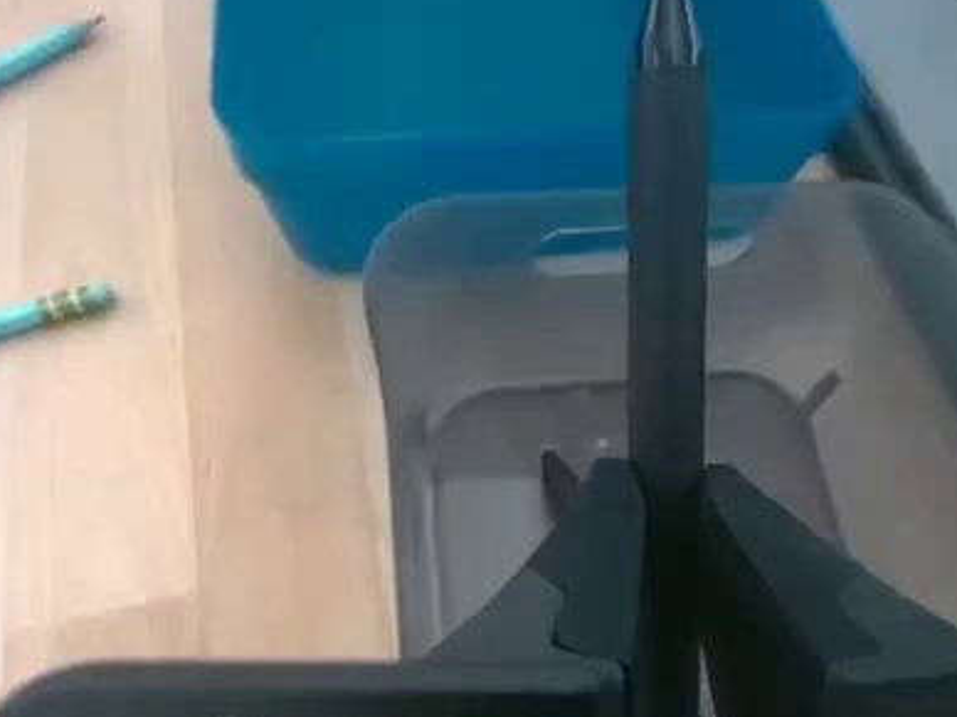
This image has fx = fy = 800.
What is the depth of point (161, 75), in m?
0.29
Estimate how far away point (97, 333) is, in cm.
24.0
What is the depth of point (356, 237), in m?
0.24
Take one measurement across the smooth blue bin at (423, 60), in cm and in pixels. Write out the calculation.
Physical size ≈ 17.6 cm
Edge pixels: (215, 109), (849, 109)
Size in pixels = 849 - 215 = 634 px
